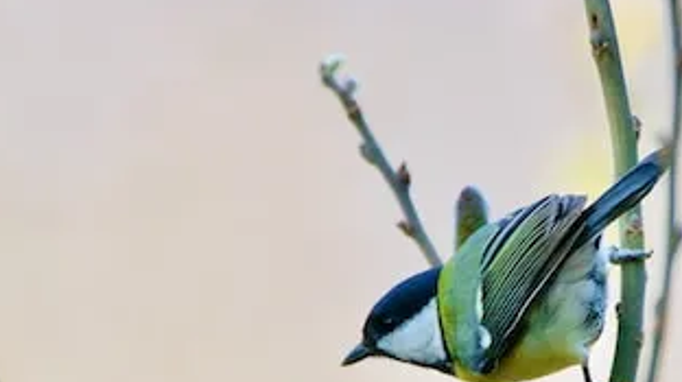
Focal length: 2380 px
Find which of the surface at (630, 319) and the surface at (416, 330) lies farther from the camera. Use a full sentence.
Between the surface at (416, 330) and the surface at (630, 319), the one that lies farther from the camera is the surface at (416, 330).
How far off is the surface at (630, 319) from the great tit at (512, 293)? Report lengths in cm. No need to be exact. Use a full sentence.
Measured in 3D, the distance from the great tit at (512, 293) to the surface at (630, 319) is 20 cm.
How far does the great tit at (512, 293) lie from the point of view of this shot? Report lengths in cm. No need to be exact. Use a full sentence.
The great tit at (512, 293) appears at a camera distance of 82 cm.
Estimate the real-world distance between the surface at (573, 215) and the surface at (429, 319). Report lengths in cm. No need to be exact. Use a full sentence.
A string stretched from the surface at (573, 215) to the surface at (429, 319) would measure 6 cm.
